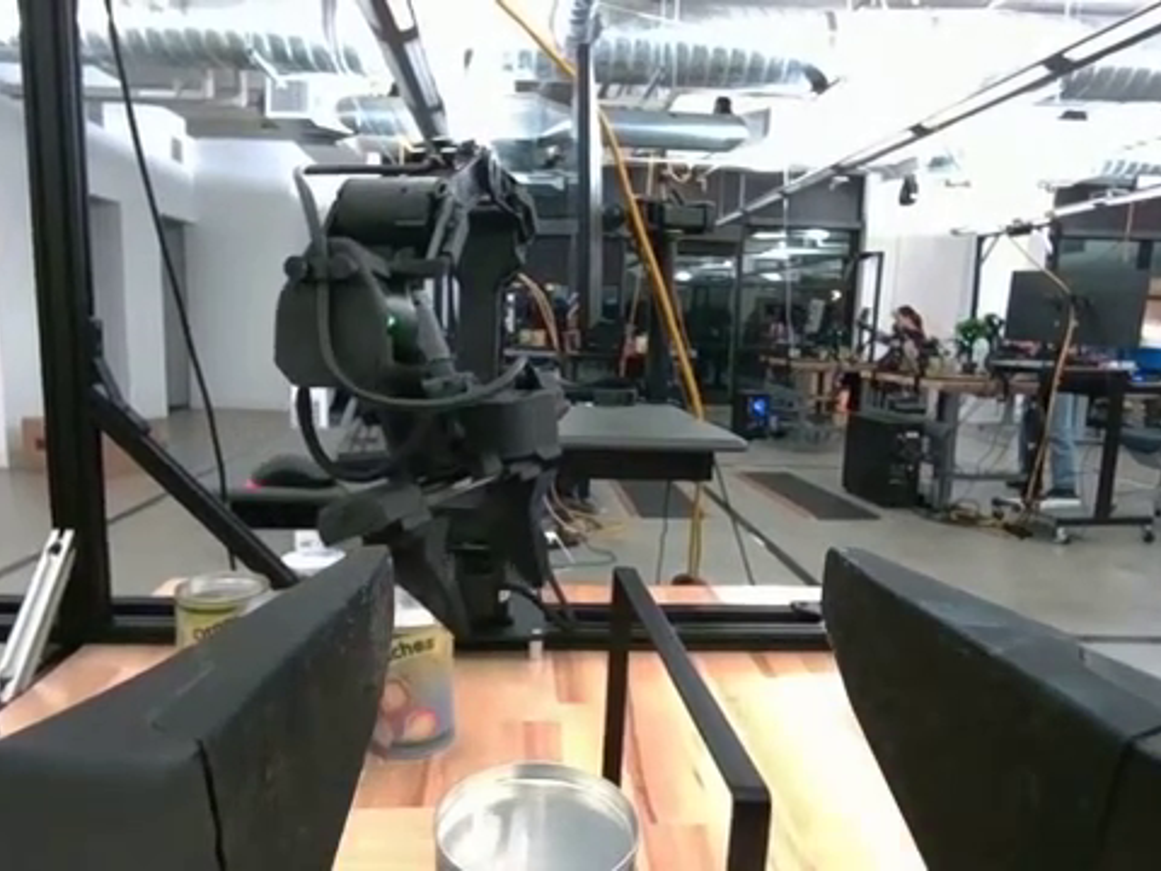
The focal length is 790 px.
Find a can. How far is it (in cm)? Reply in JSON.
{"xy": [533, 814], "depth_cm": 27.0}
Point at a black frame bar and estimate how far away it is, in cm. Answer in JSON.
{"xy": [748, 826], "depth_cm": 21.0}
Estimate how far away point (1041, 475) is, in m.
3.903
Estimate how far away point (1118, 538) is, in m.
3.981
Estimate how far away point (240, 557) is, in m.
0.704
